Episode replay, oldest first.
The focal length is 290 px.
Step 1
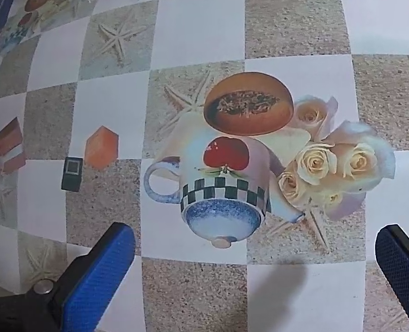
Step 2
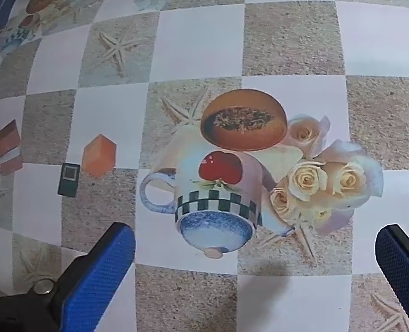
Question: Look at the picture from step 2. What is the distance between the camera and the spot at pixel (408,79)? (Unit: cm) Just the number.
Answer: 14.9

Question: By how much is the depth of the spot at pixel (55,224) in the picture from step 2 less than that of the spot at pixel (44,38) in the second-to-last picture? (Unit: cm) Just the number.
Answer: 3.4

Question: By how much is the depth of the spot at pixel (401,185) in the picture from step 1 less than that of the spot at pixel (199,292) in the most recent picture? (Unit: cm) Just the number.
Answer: 3.1

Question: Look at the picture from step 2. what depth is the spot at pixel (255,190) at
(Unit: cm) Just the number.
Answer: 16.6

